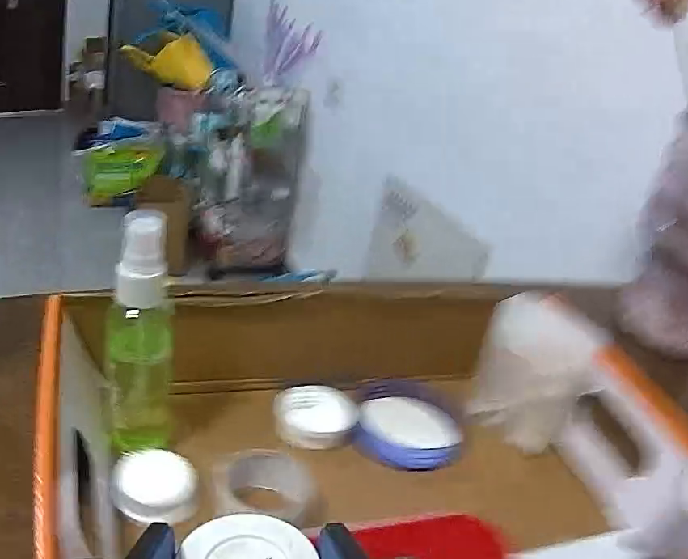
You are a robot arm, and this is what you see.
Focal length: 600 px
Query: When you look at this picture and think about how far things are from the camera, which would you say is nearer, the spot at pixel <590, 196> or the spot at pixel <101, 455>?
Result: spot at pixel <101, 455>
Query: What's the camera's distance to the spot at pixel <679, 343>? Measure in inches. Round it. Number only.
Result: 22
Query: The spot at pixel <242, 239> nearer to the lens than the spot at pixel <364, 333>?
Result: No
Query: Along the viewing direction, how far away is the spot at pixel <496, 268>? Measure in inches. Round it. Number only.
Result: 47
